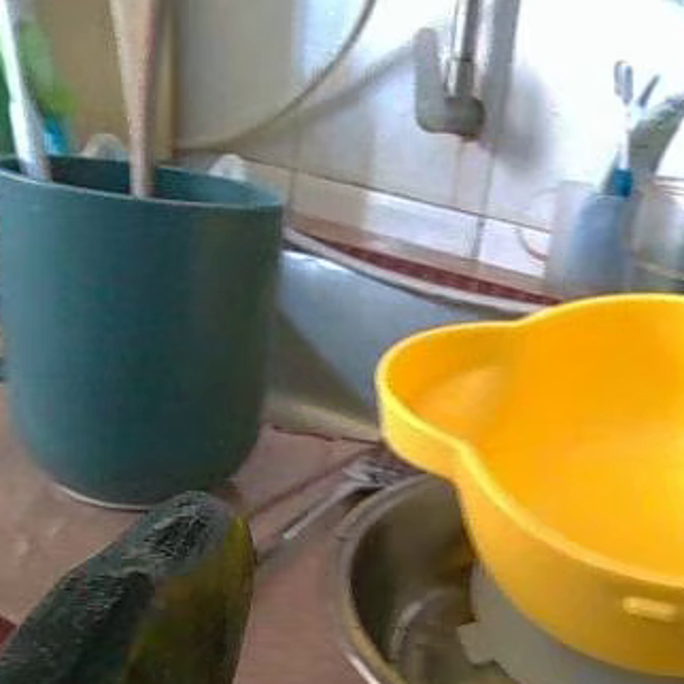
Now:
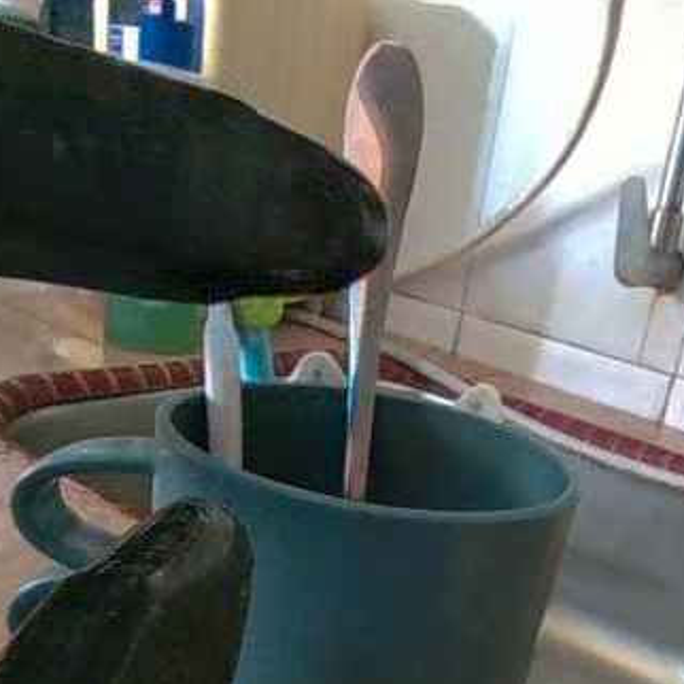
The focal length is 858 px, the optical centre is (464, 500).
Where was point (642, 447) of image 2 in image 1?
[452, 276]
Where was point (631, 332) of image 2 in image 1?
[443, 179]
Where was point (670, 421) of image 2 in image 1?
[479, 257]
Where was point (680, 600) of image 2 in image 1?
hidden
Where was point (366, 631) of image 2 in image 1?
[140, 288]
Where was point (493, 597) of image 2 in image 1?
[225, 266]
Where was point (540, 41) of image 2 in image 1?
out of view
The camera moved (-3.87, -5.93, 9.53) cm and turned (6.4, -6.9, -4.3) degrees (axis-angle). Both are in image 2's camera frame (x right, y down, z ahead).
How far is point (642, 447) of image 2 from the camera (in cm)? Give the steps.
Match in image 1: (452, 276)
Lens distortion: small
Corrected for the turn = (452, 276) rotated by (-6.4, 6.9, 4.3) degrees = (568, 378)
Parallax in x = 568 - 642 = -74 px
Pixels from centre = 568 - 464 = 104 px
Depth = (focal length × move right - pixels from centre × move ahead) / parallax = (858 × (-3.87) - 104 × 9.53) / (-74) = (-3320.46 - 991.12) / (-74) = -4311.58 / (-74) = 58.3 cm
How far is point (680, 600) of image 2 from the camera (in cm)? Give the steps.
Match in image 1: hidden, so can't triangulate
Depth ≈ 55.7 cm
